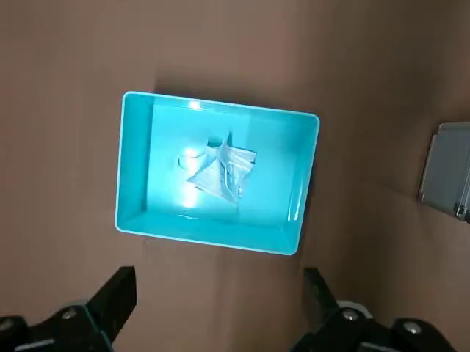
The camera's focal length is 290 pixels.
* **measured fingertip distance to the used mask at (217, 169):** 368 millimeters
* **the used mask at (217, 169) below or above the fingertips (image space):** above
